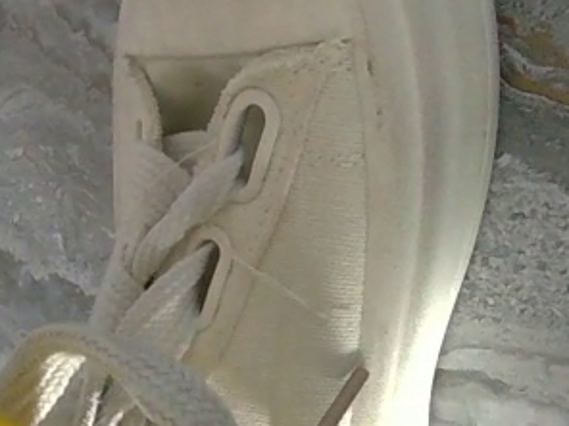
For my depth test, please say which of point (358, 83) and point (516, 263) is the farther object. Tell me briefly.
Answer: Probably point (516, 263).
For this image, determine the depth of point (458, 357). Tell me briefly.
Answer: Roughly 0.192 metres from the viewpoint.
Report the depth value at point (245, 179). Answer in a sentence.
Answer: Its depth is about 0.157 metres.
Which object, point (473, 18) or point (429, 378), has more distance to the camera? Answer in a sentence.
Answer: Point (429, 378) sits farther back.
